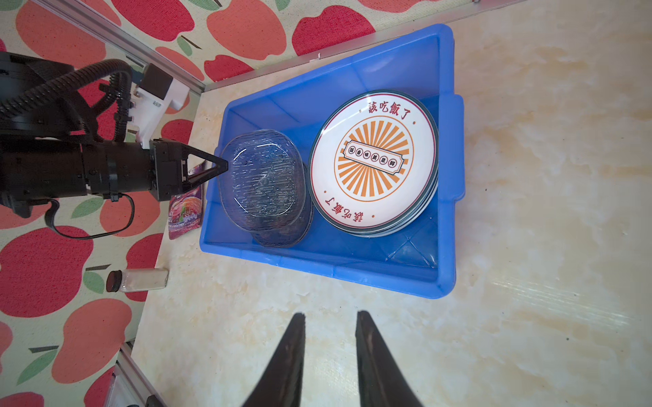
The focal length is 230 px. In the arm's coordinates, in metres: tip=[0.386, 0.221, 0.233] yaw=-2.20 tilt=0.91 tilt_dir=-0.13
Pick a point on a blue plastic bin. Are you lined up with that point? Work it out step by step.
Blue plastic bin: pixel (413, 74)
Spot straight below the gripper: (327, 324)
Error right in the image ≈ 0.026 m
Error up in the image ≈ 0.231 m
Image right, in the arm's axes = (cos(yaw), sin(yaw)) = (cos(-2.20), sin(-2.20)) = (-0.589, -0.808)
Image up, in the arm's axes = (-sin(yaw), cos(yaw)) = (0.808, -0.589)
Move = error right · image right + error up · image up = 0.026 · (-0.589, -0.808) + 0.231 · (0.808, -0.589) = (0.171, -0.157) m
Target = tip + move = (0.386, 0.221) + (0.171, -0.157) = (0.557, 0.064) m
Length of the move = √(0.171² + (-0.157)²) = 0.232 m
Lined up (within 0.02 m)? 0.232 ≥ 0.02, so no
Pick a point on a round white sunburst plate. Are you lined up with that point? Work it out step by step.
Round white sunburst plate: pixel (374, 161)
Spot straight below the gripper: (327, 324)
Error right in the image ≈ -0.036 m, ignoring height (the point only appears right of the landing spot because of the viewpoint)
Error up in the image ≈ 0.147 m
Image right, in the arm's axes = (cos(yaw), sin(yaw)) = (cos(-2.20), sin(-2.20)) = (-0.589, -0.808)
Image up, in the arm's axes = (-sin(yaw), cos(yaw)) = (0.808, -0.589)
Move = error right · image right + error up · image up = -0.036 · (-0.589, -0.808) + 0.147 · (0.808, -0.589) = (0.140, -0.057) m
Target = tip + move = (0.386, 0.221) + (0.140, -0.057) = (0.526, 0.164) m
Length of the move = √(0.140² + (-0.057)²) = 0.151 m
Lined up (within 0.02 m)? 0.151 ≥ 0.02, so no
